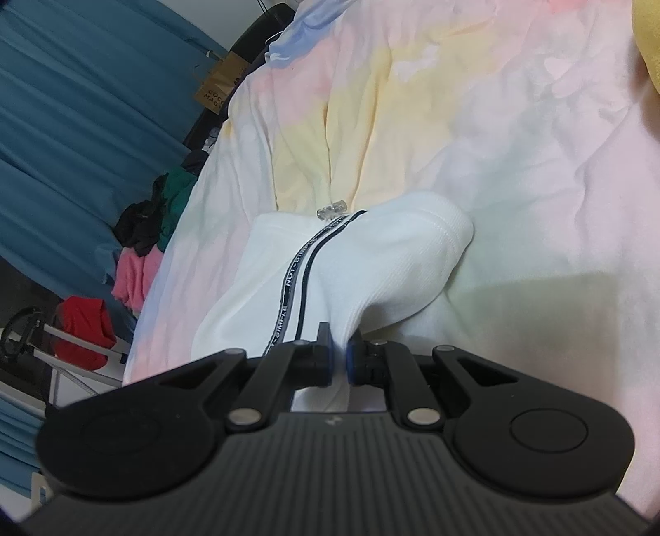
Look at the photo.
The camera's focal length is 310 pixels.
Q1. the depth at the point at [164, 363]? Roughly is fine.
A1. 14 in

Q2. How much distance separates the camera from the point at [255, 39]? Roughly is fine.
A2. 47 in

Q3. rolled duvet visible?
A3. no

